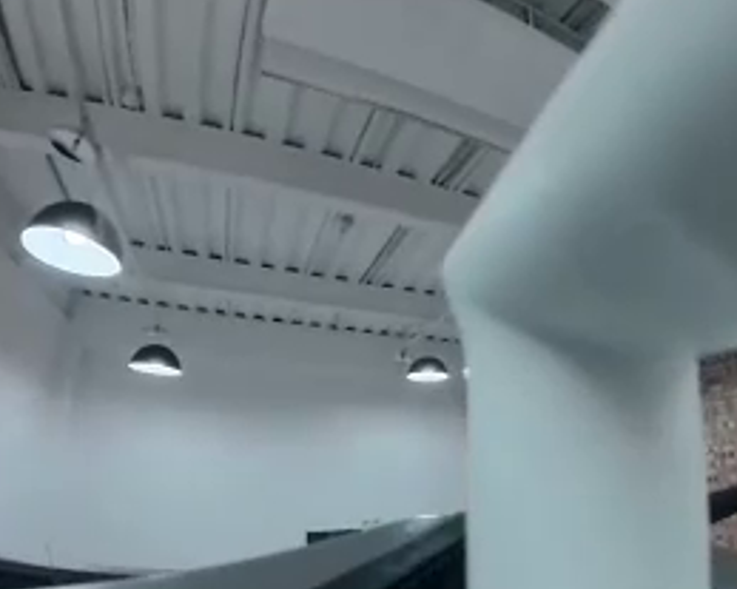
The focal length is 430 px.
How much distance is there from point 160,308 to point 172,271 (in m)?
1.632

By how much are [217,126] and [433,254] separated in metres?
2.174

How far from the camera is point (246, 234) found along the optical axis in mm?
3970

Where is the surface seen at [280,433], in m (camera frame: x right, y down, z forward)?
(-1.176, 1.754, 5.608)

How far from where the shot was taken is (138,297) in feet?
18.321

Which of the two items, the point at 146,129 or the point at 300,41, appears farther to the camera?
the point at 146,129

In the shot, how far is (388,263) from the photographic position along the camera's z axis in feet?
14.154

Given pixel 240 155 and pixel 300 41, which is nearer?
pixel 300 41

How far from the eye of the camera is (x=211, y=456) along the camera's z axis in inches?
209.48

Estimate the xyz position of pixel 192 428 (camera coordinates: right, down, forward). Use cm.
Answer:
(-222.0, 159.4, 537.5)

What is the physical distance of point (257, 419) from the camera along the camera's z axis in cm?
560.2

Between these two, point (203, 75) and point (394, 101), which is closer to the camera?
point (394, 101)

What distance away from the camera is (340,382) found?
6.011 meters

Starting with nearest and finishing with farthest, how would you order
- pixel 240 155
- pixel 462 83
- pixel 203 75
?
pixel 462 83 → pixel 203 75 → pixel 240 155

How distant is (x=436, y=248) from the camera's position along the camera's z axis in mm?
3951

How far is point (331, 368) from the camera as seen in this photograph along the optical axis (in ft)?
19.851

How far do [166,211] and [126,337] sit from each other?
2.562 meters

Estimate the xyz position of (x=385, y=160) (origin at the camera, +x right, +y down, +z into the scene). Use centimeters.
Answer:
(8.6, -88.1, 284.2)

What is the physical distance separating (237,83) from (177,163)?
56.9 cm

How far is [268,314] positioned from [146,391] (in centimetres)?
179.3

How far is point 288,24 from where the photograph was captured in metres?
1.592

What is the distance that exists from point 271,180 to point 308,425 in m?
3.877

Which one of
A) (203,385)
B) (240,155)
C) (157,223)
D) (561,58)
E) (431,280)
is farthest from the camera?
(203,385)
